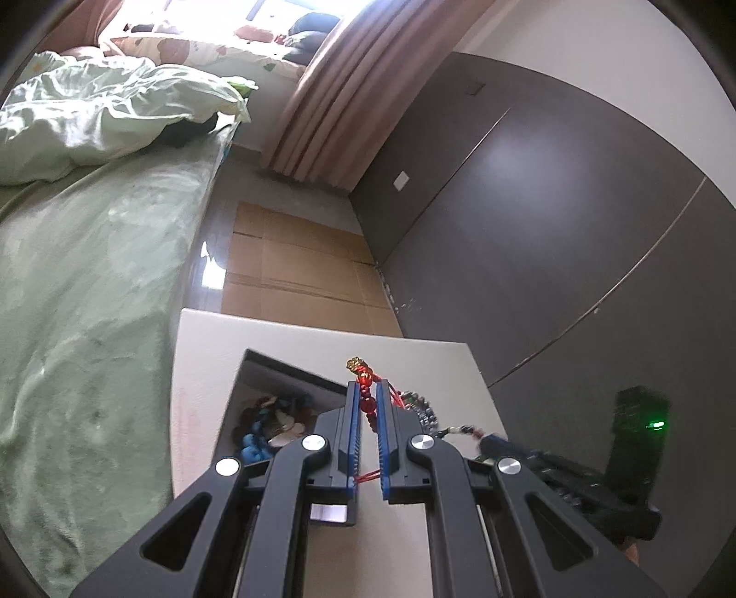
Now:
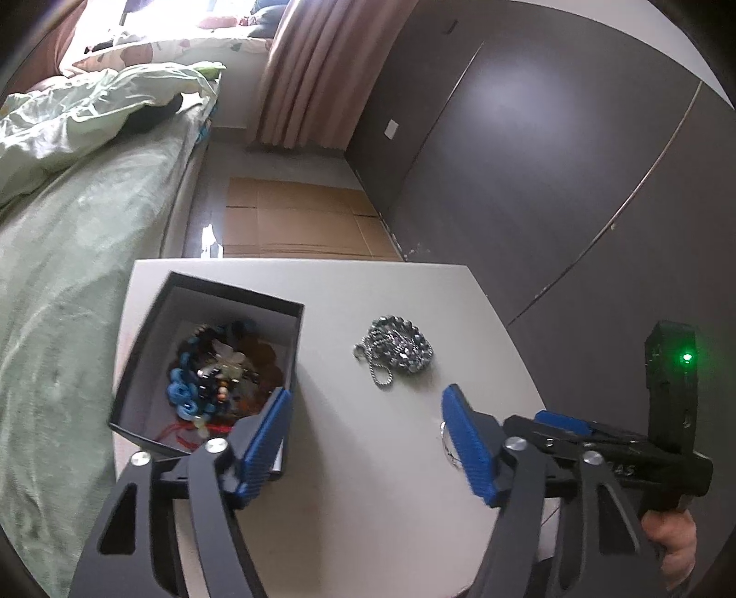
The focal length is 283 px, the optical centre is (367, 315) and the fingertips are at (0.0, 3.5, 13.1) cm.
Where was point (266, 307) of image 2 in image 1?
[321, 386]
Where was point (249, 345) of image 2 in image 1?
[305, 416]
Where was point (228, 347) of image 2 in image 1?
[291, 418]
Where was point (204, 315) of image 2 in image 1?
[265, 384]
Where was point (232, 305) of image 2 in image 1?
[293, 381]
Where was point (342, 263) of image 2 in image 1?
[364, 338]
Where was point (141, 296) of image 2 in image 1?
[193, 351]
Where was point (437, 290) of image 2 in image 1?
[441, 364]
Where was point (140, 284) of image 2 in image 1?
[187, 335]
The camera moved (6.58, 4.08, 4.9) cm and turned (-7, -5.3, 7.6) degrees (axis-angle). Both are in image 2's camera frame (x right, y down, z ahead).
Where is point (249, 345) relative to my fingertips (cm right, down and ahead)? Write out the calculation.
Same point in image 1: (305, 416)
Lens distortion: small
With the camera's turn undone = (305, 416) rotated by (7, 5.3, -7.6) degrees = (345, 383)
Shift in x = 345 − 249 = 96 px
Pixels from centre = 345 − 367 = -22 px
Depth = (focal length × move right − pixels from centre × move ahead) / shift = (283 × 6.58 − (-22) × 4.9) / 96 = (1862.14 − (-107.8)) / 96 = 1969.94 / 96 = 20.5 cm
Right of the camera ≈ -9.2 cm
Down from the camera ≈ 2.4 cm
From the fingertips = (right, down, depth) − fingertips = (-9.2, 2.4, 20.5) − (0.0, 3.5, 13.1) = (-9.2, -1.1, 7.4) cm
Is that point where the fingertips would close? no
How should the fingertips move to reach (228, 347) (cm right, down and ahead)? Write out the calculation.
Same point in image 1: (291, 418)
Lens distortion: small
With the camera's turn undone = (291, 418) rotated by (7, 5.3, -7.6) degrees = (332, 386)
Shift in x = 332 − 228 = 104 px
Pixels from centre = 332 − 367 = -35 px
Depth = (focal length × move right − pixels from centre × move ahead) / shift = (283 × 6.58 − (-35) × 4.9) / 104 = (1862.14 − (-171.5)) / 104 = 2033.64 / 104 = 19.6 cm
Right of the camera ≈ -10.6 cm
Down from the camera ≈ 2.4 cm
From the fingertips = (right, down, depth) − fingertips = (-10.6, 2.4, 19.6) − (0.0, 3.5, 13.1) = (-10.6, -1.1, 6.5) cm
Is that point where the fingertips would close? no
